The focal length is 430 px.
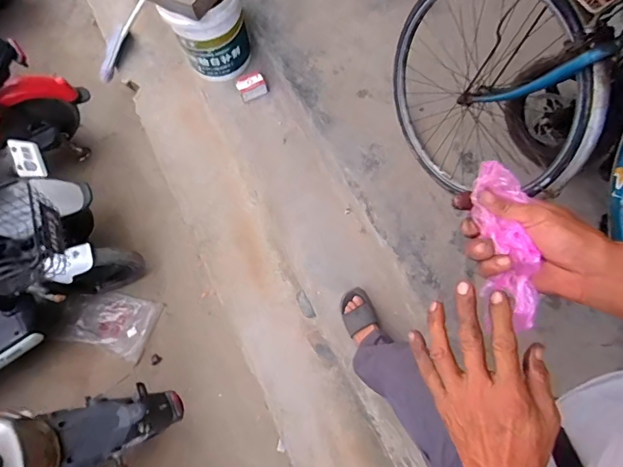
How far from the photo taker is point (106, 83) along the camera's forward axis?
6.974 feet

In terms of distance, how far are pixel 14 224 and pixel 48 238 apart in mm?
219

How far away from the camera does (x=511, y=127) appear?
3.867 feet

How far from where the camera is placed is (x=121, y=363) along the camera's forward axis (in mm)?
1742

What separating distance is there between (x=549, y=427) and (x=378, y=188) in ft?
3.722

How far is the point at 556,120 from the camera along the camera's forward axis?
1245 mm

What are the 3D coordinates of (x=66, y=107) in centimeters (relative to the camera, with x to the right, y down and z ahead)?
(-109.7, -56.1, 193.3)

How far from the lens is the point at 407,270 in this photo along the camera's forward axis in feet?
4.555

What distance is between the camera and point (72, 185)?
1628 millimetres

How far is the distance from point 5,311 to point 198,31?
1.235 meters

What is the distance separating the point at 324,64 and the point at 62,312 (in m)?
1.477

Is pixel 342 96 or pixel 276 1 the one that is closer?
pixel 342 96

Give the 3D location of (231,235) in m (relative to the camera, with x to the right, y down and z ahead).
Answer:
(-0.317, 0.009, 1.705)

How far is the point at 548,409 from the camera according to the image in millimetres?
379

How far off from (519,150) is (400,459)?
38.05 inches

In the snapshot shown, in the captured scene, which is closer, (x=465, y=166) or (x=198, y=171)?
(x=465, y=166)

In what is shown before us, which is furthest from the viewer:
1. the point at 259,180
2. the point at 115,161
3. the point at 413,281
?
the point at 115,161

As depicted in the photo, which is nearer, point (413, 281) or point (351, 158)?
point (413, 281)

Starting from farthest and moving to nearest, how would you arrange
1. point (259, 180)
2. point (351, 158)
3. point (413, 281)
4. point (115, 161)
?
point (115, 161), point (259, 180), point (351, 158), point (413, 281)

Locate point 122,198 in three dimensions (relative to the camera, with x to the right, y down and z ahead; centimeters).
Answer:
(-93.3, -17.4, 214.0)

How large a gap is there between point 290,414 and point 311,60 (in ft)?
4.291

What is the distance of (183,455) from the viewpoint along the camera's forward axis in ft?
5.330

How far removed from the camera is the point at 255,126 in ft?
5.609
